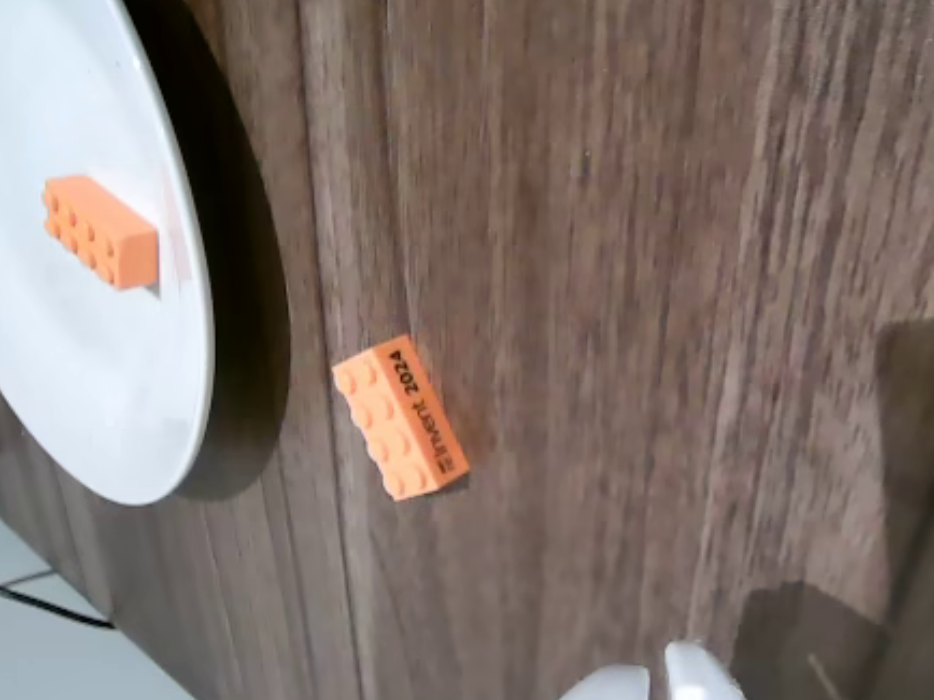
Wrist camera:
in the image, relative to the block at [399, 414], is the white plate at [106, 371] left or right? Answer: Left
Is the block at [399, 414] broader than 0.03 m? (yes/no) Answer: No
quick depth q: does the white plate at [106, 371] need to go farther from the cam or closer to the cam to get to the block at [399, 414]? Answer: Closer
